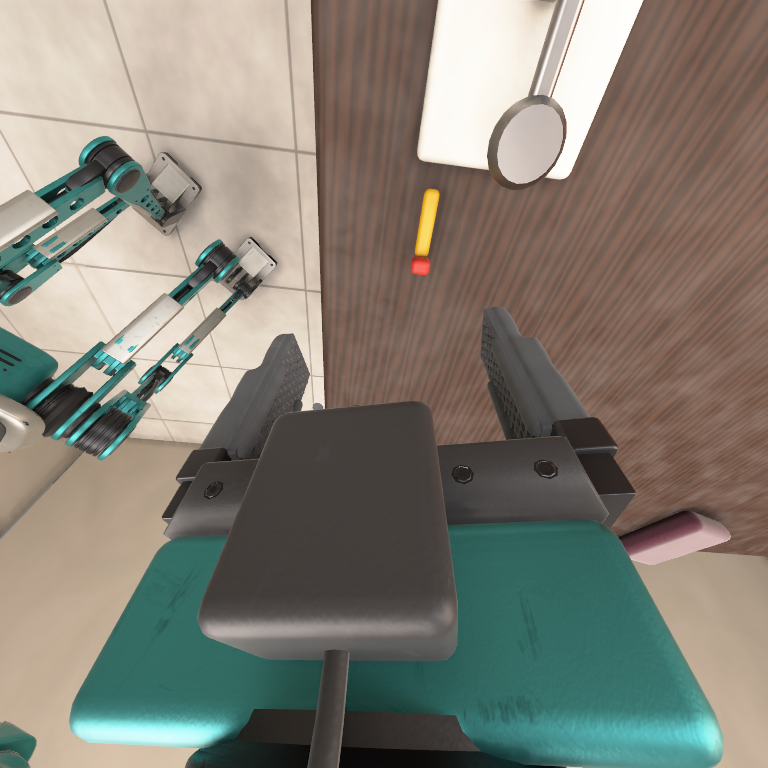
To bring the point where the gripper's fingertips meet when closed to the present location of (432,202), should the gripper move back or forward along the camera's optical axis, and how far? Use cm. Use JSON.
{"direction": "forward", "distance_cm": 7.3}

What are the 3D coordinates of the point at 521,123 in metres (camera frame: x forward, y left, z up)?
(0.166, -0.076, 0.145)

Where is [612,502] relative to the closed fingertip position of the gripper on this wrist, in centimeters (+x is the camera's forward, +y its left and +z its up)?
(-8.6, -5.2, -4.9)

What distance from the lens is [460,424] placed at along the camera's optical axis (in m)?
0.432

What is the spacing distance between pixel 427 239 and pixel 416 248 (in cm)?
1.1

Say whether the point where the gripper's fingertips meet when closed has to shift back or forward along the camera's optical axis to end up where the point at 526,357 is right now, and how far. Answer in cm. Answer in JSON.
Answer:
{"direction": "back", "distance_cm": 4.8}

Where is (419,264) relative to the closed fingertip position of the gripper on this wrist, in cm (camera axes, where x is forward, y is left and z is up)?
(9.2, -2.7, 7.9)

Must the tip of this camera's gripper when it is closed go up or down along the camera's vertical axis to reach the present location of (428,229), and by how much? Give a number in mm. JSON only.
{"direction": "up", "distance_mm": 104}

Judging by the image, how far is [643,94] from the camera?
207 millimetres

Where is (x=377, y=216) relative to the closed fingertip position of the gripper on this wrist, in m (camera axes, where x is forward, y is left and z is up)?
(0.103, 0.008, 0.125)

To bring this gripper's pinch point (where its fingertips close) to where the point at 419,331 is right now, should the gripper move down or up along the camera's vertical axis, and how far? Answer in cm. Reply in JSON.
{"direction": "up", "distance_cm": 3.8}

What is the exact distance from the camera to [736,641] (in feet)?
4.065

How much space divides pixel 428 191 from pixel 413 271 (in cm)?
5.8

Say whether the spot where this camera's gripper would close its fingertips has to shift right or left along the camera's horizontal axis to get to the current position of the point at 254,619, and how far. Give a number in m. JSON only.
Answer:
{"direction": "left", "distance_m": 0.017}

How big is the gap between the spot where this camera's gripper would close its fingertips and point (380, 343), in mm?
190

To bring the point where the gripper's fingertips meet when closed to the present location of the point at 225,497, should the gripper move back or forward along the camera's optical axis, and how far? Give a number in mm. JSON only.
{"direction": "back", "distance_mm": 85}

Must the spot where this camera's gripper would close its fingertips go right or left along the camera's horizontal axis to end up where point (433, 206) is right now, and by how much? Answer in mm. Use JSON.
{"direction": "right", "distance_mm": 36}

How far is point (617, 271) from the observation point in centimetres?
28.5

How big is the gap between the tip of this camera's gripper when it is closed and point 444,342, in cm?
19.9
